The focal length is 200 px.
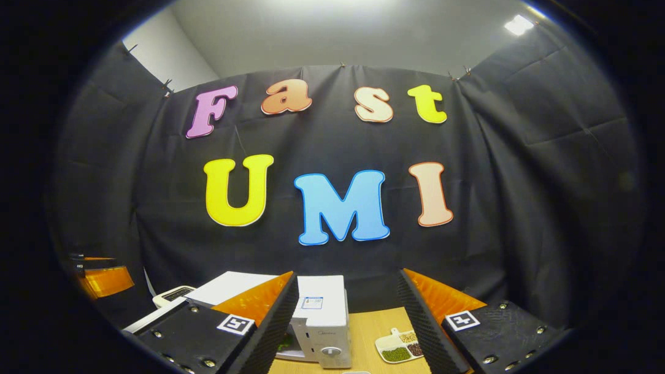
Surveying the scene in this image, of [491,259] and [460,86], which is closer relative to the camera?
[491,259]

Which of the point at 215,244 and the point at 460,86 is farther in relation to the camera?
the point at 460,86

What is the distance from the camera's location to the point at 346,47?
1562 mm

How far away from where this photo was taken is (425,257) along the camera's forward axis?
2.272 feet

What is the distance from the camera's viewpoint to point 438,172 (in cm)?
77.1

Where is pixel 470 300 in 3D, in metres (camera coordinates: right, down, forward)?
(0.082, 0.077, 0.076)

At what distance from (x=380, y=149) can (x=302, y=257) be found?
57.3 cm

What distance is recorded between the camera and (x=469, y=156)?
780 millimetres

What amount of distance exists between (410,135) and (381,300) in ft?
2.660

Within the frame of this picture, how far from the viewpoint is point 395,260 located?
0.693 metres

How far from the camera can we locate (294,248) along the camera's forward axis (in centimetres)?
69.0

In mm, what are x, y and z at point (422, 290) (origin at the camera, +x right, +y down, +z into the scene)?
(60, 79, 105)

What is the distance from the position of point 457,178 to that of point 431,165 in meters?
0.150

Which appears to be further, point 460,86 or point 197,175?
point 460,86

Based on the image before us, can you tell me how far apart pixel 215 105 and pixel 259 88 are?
23.4 centimetres

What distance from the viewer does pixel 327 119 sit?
0.797 metres

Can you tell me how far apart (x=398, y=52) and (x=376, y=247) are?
2175 millimetres

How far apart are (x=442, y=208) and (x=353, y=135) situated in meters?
0.510

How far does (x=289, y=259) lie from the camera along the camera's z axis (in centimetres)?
67.9

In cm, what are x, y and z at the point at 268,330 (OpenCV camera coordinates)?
(-3.5, 8.3, 7.0)

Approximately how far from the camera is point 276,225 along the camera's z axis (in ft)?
2.301
